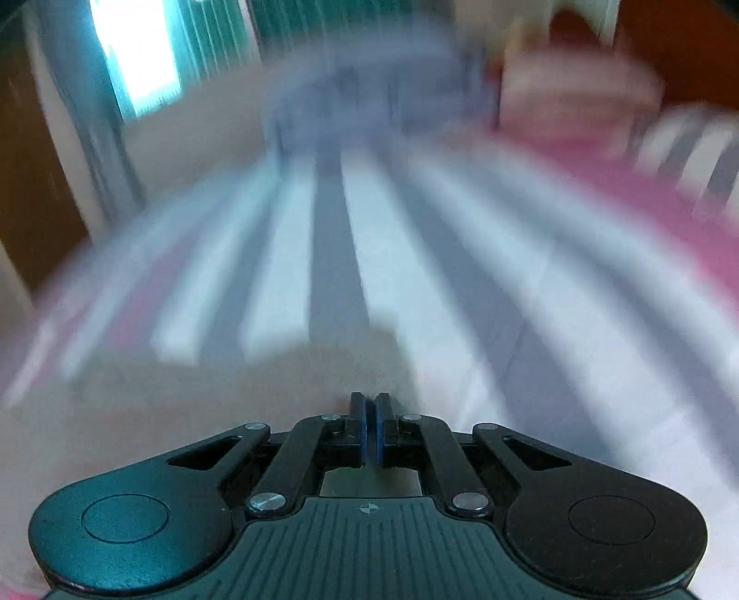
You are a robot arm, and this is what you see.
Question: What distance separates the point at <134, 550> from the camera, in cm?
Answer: 3.5

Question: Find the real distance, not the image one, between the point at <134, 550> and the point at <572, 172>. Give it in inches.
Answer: 21.8

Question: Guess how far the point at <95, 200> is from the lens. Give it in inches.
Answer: 52.5

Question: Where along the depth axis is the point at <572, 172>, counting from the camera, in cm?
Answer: 40.3

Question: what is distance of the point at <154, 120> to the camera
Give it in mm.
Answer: 1226

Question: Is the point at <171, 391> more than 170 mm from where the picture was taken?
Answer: yes

